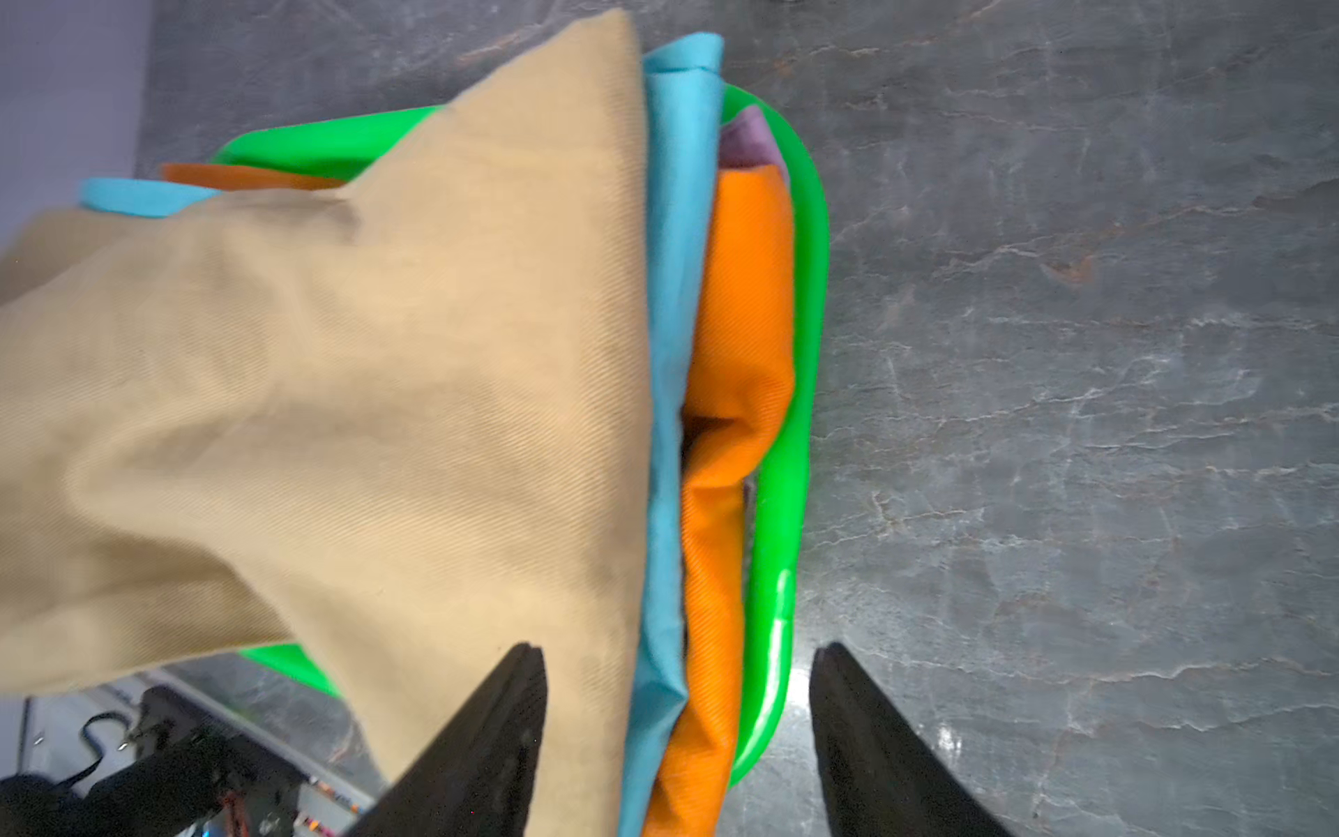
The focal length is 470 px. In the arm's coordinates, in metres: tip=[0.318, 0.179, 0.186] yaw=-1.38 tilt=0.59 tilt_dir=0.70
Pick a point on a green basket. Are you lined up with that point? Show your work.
Green basket: pixel (323, 149)
Spot straight below the gripper: (730, 584)
Error right in the image ~ -0.208 m
Error up in the image ~ 0.178 m
Image right, in the arm's axes = (cos(yaw), sin(yaw)) = (cos(-1.38), sin(-1.38)) = (0.190, -0.982)
Image up, in the arm's axes = (-sin(yaw), cos(yaw)) = (0.982, 0.190)
Move = error right * image right + error up * image up = -0.208 * (0.190, -0.982) + 0.178 * (0.982, 0.190) = (0.135, 0.238) m
Target = tip + move = (0.318, 0.179) + (0.135, 0.238) = (0.453, 0.417) m
Length of the move = sqrt(0.135**2 + 0.238**2) = 0.274 m
Lined up (within 0.02 m)? 0.274 >= 0.02, so no
